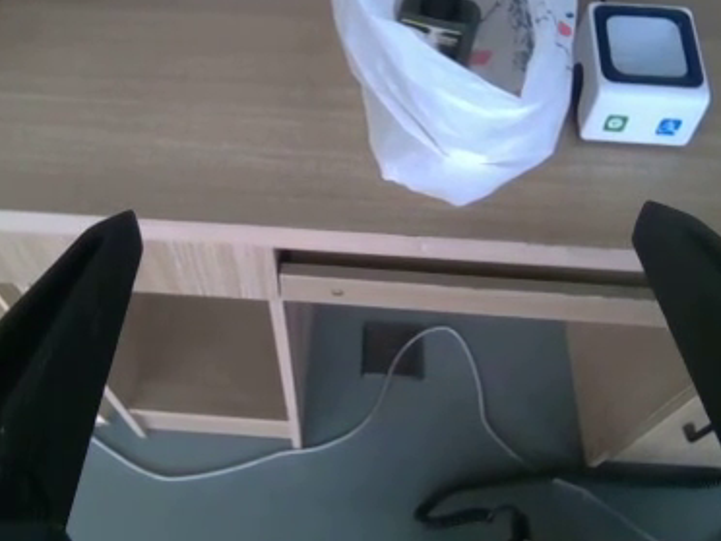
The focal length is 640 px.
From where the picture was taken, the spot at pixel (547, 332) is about 119.8 centimetres away.
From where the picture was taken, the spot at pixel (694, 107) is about 51.0 centimetres away.
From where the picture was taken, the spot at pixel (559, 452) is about 107.3 centimetres away.
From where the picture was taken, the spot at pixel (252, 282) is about 57.2 centimetres away.
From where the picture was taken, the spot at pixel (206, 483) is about 101.3 centimetres away.
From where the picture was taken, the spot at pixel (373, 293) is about 58.4 centimetres away.
